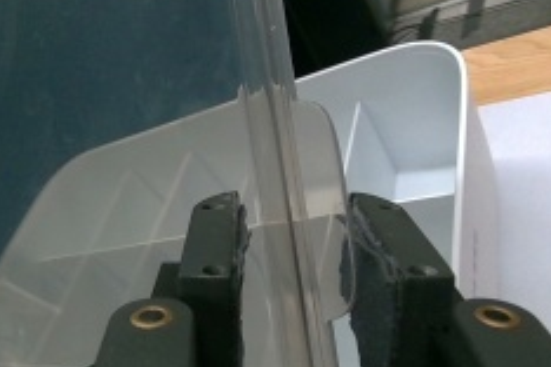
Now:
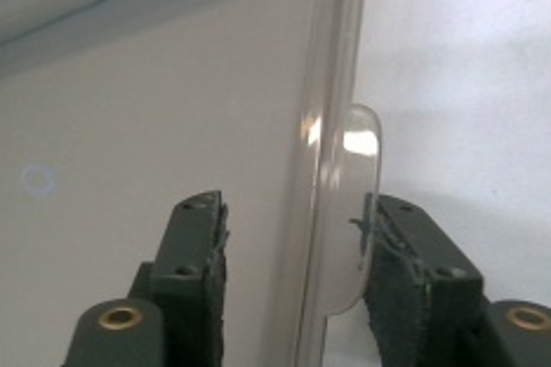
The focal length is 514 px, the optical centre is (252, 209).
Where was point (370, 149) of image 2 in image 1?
moved
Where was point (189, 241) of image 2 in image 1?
on the gripper
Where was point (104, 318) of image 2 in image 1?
on the gripper
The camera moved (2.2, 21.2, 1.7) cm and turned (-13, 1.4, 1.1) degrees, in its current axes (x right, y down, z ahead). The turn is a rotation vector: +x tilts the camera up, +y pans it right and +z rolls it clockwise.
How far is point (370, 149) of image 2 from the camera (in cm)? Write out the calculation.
In image 1: it moved, so can't triangulate
Depth by eye ≈ 11.4 cm
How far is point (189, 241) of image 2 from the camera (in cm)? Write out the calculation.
In image 1: it moves with the camera, so can't triangulate
Depth by eye ≈ 8.4 cm
